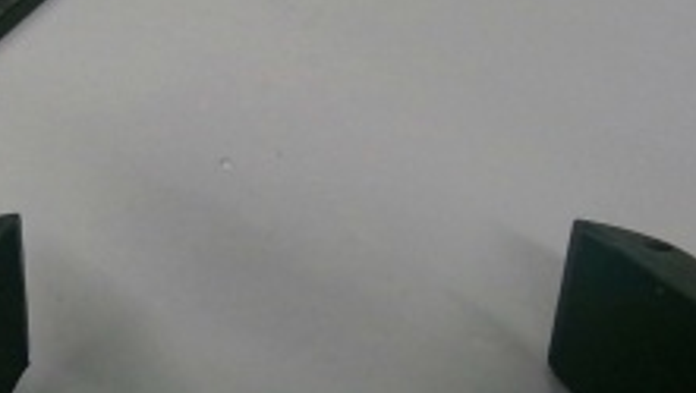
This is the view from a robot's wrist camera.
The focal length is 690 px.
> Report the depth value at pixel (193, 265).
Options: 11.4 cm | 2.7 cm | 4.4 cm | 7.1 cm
11.4 cm
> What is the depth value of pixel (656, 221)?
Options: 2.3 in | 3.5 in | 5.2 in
5.2 in
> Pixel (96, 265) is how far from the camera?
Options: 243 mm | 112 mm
112 mm
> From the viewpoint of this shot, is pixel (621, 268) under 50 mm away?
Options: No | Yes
No
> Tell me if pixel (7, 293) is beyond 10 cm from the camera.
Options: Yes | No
No
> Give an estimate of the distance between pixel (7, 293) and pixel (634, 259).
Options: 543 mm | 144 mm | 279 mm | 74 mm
74 mm
